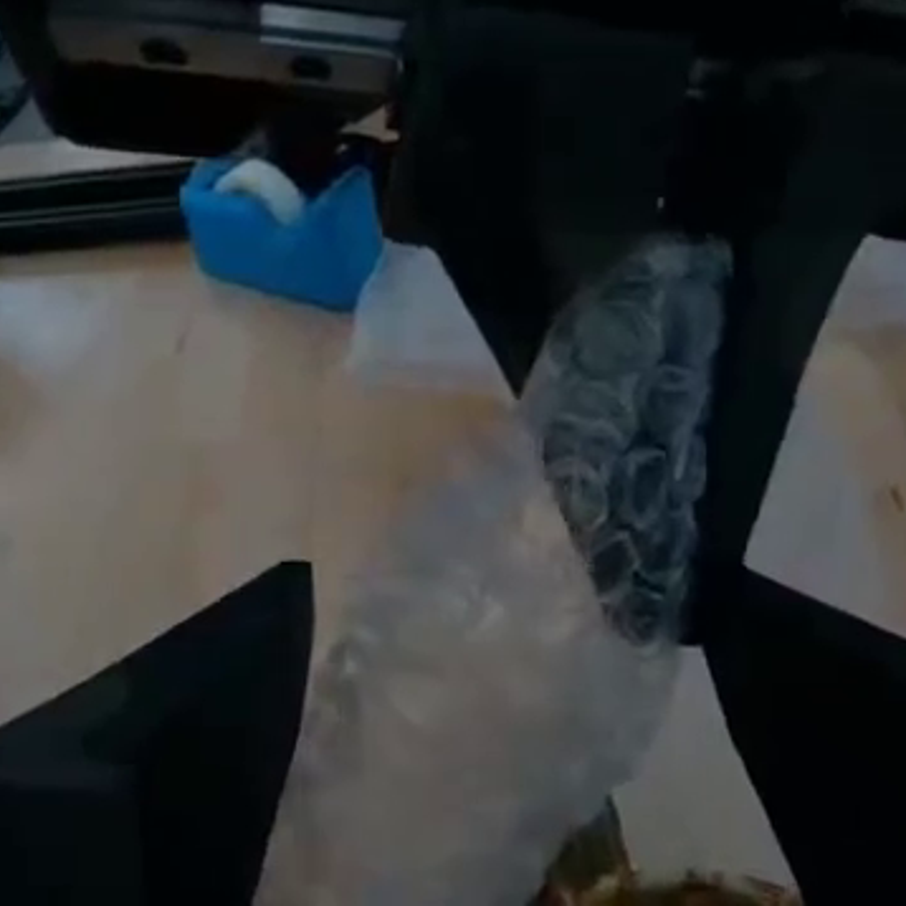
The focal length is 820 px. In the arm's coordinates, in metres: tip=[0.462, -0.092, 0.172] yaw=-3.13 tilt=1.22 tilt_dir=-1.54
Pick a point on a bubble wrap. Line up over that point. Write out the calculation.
Bubble wrap: at (499, 669)
Where the gripper would land: (504, 601)
Error right in the picture ~ -0.002 m
Error up in the picture ~ -0.011 m
Picture right, in the arm's axes = (cos(yaw), sin(yaw)) = (cos(-3.13), sin(-3.13)) = (-1.000, -0.012)
Picture up, in the arm's axes = (-sin(yaw), cos(yaw)) = (0.012, -1.000)
Move = error right * picture right + error up * picture up = -0.002 * (-1.000, -0.012) + (-0.011) * (0.012, -1.000) = (0.002, 0.011) m
Target = tip + move = (0.462, -0.092) + (0.002, 0.011) = (0.464, -0.081) m
Distance to move = sqrt(0.002**2 + 0.011**2) = 0.011 m
Lined up before the move (within 0.02 m)? 0.011 < 0.02, so yes
